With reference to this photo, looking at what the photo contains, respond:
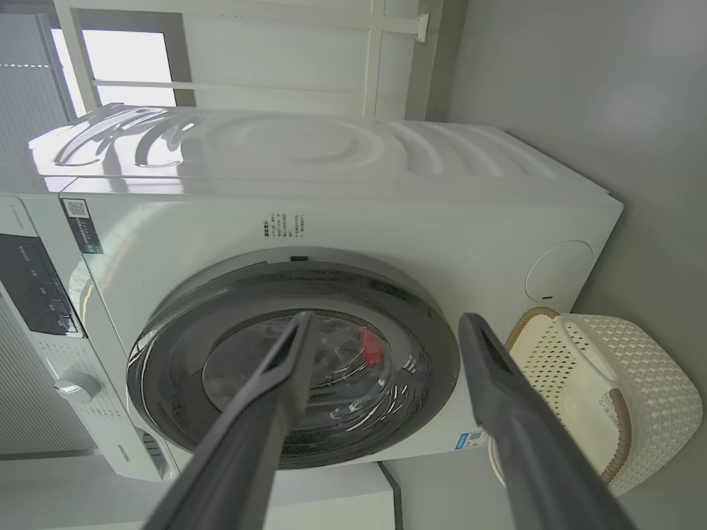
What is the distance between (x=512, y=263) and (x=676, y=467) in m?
0.349

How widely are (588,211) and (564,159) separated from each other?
0.223 metres

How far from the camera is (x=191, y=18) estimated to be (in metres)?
1.232

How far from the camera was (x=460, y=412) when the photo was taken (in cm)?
70.7

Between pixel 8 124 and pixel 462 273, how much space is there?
173.0 cm

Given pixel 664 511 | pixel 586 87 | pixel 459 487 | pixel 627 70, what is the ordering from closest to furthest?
pixel 664 511 < pixel 627 70 < pixel 586 87 < pixel 459 487

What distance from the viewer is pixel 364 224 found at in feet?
1.540

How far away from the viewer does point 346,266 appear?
450mm

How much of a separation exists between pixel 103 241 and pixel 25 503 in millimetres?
2361

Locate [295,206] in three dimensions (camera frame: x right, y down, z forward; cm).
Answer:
(-7.0, -7.0, 44.7)

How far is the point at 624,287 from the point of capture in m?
0.524

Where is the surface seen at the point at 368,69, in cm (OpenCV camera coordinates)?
(5.1, -66.1, 126.6)

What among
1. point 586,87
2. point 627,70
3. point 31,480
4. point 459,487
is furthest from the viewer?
point 31,480

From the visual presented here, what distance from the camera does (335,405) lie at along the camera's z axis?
0.709 metres

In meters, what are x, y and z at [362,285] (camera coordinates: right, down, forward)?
(0.011, 0.027, 0.456)

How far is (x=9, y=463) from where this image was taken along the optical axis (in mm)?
1986

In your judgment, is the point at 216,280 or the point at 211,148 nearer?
the point at 216,280

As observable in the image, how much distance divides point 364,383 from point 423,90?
0.996 metres

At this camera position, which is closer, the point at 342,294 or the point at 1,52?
the point at 342,294

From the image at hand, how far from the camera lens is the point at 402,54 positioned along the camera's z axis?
4.303 ft

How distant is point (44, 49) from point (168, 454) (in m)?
1.425

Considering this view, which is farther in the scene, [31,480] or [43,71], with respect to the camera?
[31,480]

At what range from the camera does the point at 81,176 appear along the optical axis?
44.9cm
